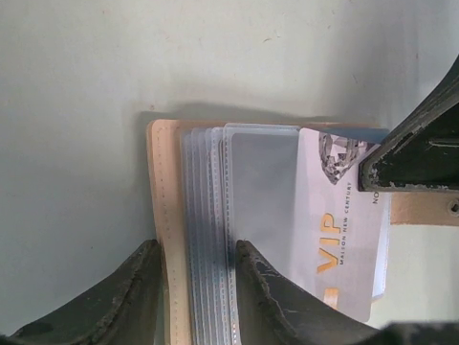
If the gripper moves 0.01 m in the direction it points, is it still short of the pale blue VIP card at (341, 248), or not? (Y/N)
Y

how far sideways is the pale blue VIP card at (341, 248) from the tool tip
Measure in meters. A rough figure will do.
Maybe 0.07 m right.

